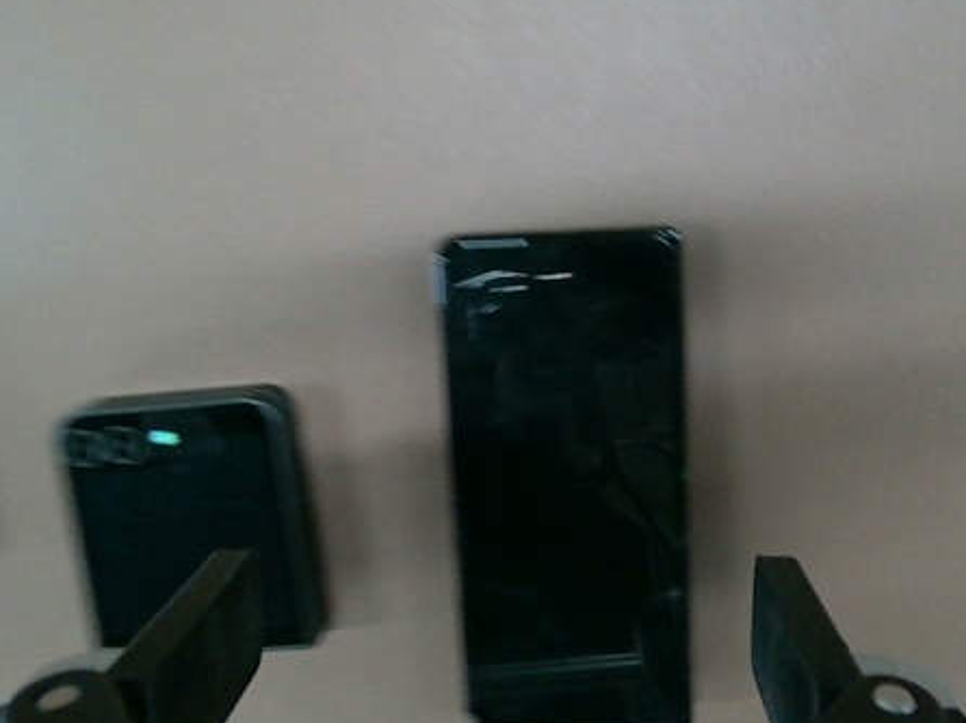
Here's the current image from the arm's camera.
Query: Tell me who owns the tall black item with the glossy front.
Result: Can't tell from the photo.
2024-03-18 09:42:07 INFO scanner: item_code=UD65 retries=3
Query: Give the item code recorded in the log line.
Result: UD65
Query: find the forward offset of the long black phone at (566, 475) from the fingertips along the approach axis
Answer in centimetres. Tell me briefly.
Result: Roughly 7.5cm ahead of the tips.
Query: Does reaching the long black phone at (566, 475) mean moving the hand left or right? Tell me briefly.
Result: That's right.
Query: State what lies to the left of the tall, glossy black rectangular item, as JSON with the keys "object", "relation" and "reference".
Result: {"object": "small dark phone", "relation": "left of", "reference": "tall glossy black item"}
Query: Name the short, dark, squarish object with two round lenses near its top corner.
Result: A phone, likely a folded flip phone
